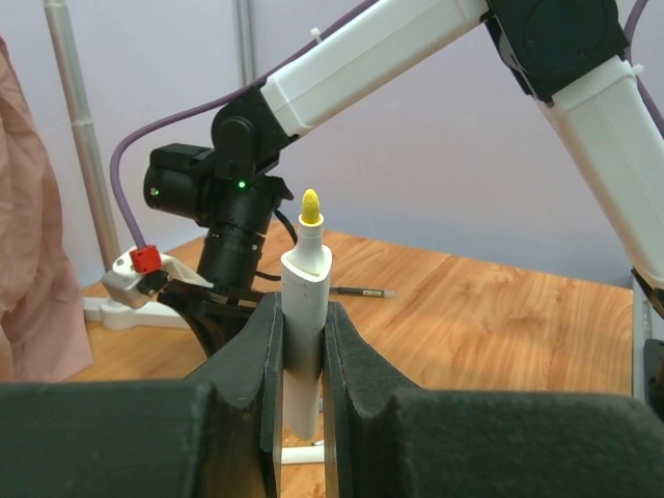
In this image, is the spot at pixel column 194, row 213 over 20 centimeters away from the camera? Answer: yes
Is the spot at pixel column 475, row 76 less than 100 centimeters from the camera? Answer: yes
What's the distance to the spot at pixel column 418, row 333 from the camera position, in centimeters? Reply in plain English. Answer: The distance between the lens and the spot at pixel column 418, row 333 is 55 centimeters.
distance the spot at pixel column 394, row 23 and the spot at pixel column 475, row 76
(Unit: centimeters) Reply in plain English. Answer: The 3D distance between the spot at pixel column 394, row 23 and the spot at pixel column 475, row 76 comes to 44 centimeters.
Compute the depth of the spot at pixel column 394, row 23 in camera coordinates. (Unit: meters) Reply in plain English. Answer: Looking through the camera, the spot at pixel column 394, row 23 is about 0.34 meters away.
